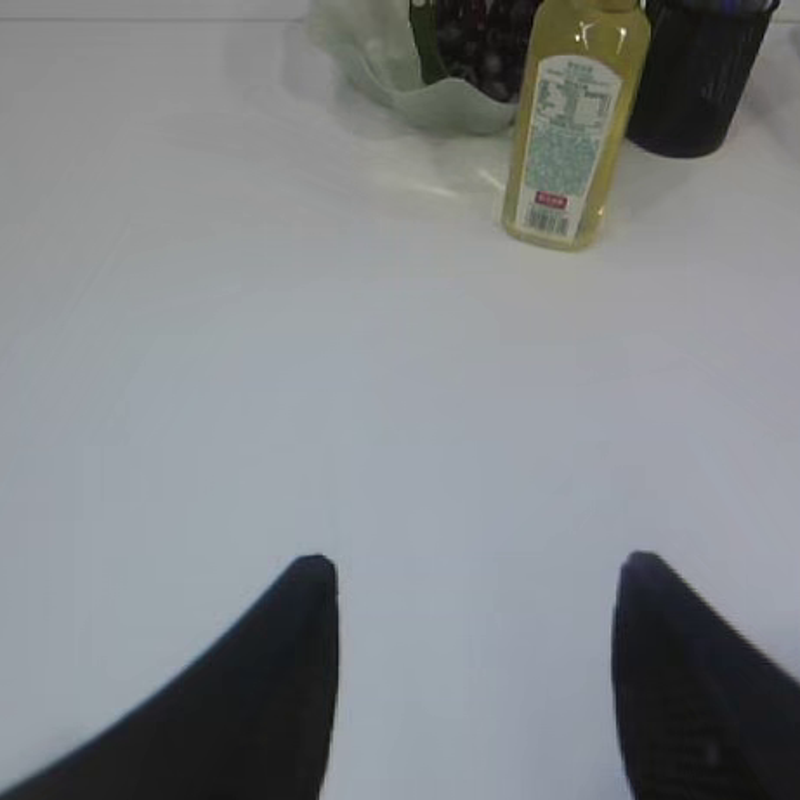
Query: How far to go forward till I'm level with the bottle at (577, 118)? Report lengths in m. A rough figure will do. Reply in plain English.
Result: Projected onto the approach axis, the distance from the fingertips to the bottle at (577, 118) comes to 0.37 metres.
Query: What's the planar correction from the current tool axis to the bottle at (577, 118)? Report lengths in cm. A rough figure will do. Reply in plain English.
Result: Aligning the claw with the bottle at (577, 118) in the end effector's frame takes 6 centimetres right and 4 centimetres up.
